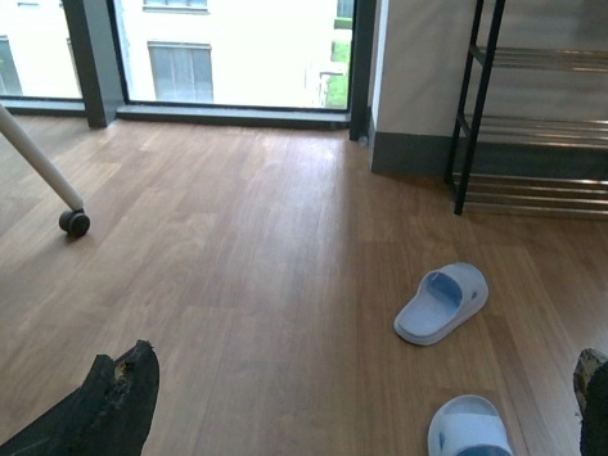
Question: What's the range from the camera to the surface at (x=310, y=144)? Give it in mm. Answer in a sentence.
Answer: It's 1591 millimetres away.

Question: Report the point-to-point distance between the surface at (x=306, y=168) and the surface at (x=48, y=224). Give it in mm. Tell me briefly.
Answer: Around 659 millimetres.

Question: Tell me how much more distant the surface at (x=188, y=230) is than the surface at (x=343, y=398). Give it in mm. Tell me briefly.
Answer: Something like 406 millimetres.

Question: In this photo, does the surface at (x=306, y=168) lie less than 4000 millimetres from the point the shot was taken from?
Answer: Yes.

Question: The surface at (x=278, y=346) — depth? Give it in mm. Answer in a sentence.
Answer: It's about 807 millimetres away.

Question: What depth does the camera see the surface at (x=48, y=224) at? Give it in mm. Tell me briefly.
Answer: Looks like 1167 millimetres.

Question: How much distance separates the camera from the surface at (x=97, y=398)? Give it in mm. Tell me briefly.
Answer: About 79 millimetres.

